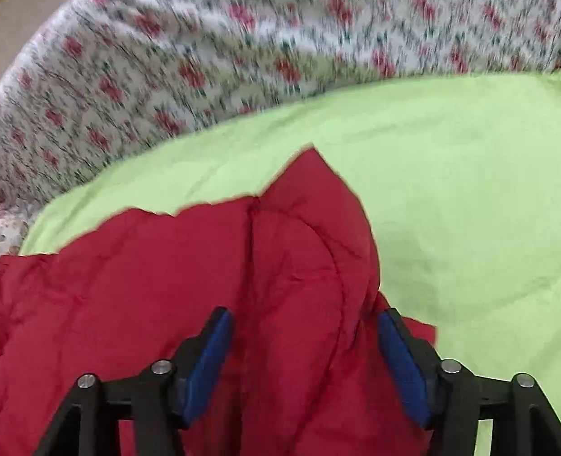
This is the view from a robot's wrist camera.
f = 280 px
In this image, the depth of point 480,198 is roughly 20.6 centimetres.
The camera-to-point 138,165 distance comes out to 41.7 centimetres.
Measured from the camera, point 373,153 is 28.8 centimetres away.
